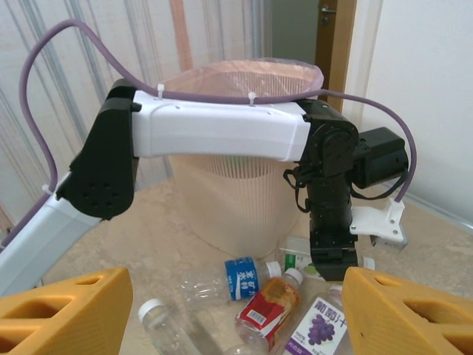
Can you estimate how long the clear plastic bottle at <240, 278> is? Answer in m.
0.170 meters.
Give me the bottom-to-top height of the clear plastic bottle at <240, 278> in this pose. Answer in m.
0.062 meters.
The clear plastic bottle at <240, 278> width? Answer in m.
0.059 meters.
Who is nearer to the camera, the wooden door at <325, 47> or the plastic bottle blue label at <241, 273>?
The plastic bottle blue label.
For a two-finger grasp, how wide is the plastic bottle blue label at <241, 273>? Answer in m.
0.046 meters.
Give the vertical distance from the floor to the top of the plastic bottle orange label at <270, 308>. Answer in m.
0.059 meters.
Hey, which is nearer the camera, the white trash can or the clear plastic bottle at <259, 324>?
The clear plastic bottle.
